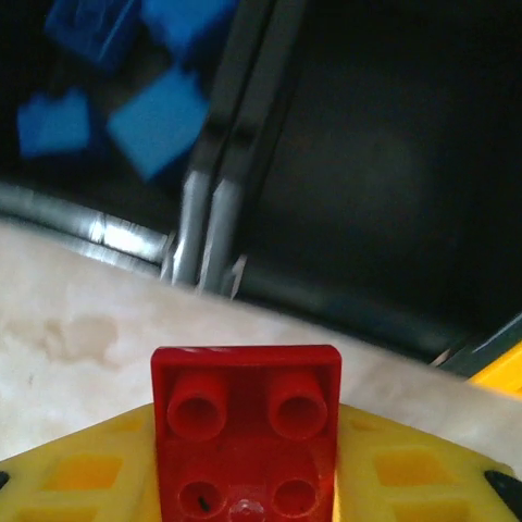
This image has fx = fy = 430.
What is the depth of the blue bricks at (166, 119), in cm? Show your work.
Real size ≈ 4.2 cm
Edges: (124, 153), (200, 93)
Size in pixels = √((200 - 124)² + (153 - 93)²) = 97 px
Distance from the camera = focal length · real size / size in pixels = 430 · 4.2 / 97 = 18.6 cm
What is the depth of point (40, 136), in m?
0.187
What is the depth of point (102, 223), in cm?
17.8
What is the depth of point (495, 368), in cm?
16.6
